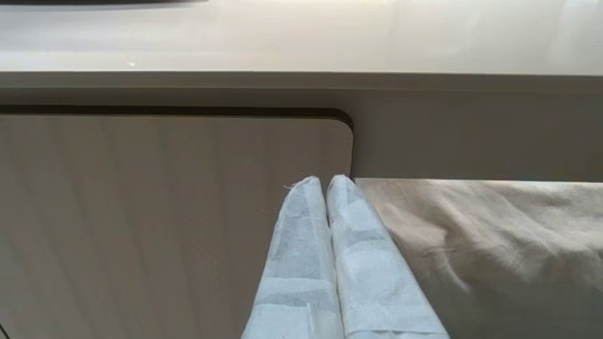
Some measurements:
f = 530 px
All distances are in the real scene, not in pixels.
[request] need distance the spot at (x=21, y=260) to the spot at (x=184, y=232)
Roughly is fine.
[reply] 19 centimetres.
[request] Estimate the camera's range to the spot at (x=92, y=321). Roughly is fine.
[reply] 59 centimetres.
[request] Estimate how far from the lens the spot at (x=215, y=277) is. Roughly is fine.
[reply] 54 centimetres.
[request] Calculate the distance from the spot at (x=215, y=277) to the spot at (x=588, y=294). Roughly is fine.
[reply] 51 centimetres.
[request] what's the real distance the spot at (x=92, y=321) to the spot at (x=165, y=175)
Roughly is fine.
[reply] 26 centimetres.
